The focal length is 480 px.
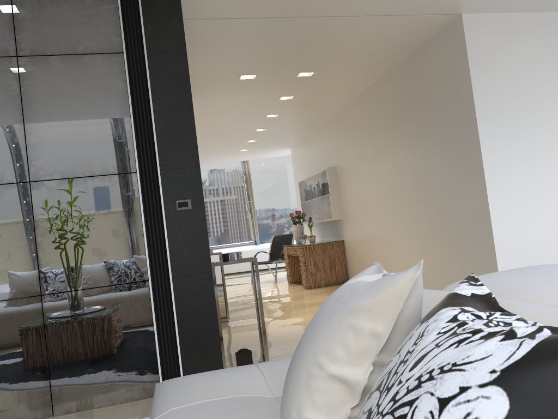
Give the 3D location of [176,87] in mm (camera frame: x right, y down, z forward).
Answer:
(-760, -905, 3574)

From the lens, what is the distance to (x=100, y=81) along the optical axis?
11.3 feet

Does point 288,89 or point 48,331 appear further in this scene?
point 288,89

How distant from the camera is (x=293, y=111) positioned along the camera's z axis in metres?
7.69

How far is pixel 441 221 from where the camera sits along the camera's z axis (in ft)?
17.7

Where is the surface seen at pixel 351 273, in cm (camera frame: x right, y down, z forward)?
(123, 108, 825)

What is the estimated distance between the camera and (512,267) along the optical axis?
15.0ft

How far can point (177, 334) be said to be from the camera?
11.3 ft

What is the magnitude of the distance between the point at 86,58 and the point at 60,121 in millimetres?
496

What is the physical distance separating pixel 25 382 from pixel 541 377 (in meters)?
3.48

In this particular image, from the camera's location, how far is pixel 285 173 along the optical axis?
13423 mm

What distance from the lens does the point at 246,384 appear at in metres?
1.87

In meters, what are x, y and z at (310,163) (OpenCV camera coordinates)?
(0.65, -0.93, 9.78)

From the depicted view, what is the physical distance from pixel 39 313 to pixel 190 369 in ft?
3.60

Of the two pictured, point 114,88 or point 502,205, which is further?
point 502,205

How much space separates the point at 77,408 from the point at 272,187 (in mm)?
10482

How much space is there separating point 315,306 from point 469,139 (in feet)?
9.52

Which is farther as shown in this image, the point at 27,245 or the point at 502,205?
the point at 502,205

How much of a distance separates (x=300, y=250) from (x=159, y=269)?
16.5 feet

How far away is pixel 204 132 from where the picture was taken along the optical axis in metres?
8.38

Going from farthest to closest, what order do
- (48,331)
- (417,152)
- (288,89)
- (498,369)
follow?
1. (288,89)
2. (417,152)
3. (48,331)
4. (498,369)

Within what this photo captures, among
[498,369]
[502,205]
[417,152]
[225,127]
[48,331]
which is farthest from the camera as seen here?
[225,127]

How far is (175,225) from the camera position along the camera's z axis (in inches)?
138
